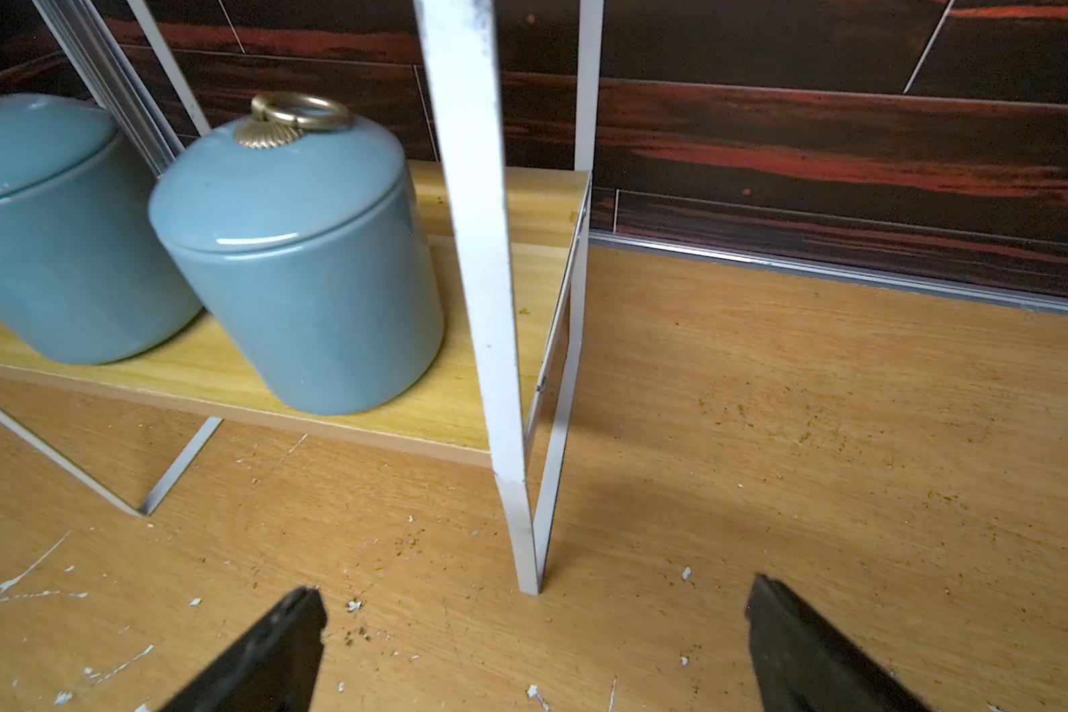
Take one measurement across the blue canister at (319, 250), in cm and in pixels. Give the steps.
Actual size ≈ 7.2 cm
Edges: (222, 324), (411, 182)
Apparent size = √((411 - 222)² + (324 - 182)²) = 236 px
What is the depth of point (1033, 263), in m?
0.43
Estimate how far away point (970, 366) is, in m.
0.38
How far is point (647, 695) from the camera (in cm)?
24.6
